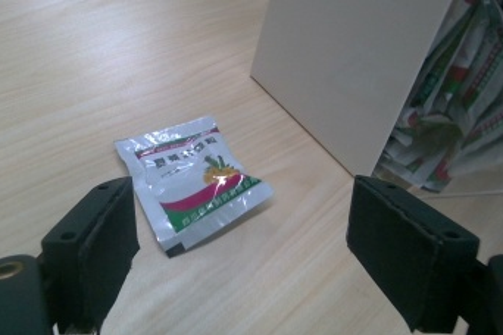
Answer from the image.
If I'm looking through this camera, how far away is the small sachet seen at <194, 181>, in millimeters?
About 188 millimeters.
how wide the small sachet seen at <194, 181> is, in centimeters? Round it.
About 6 centimeters.
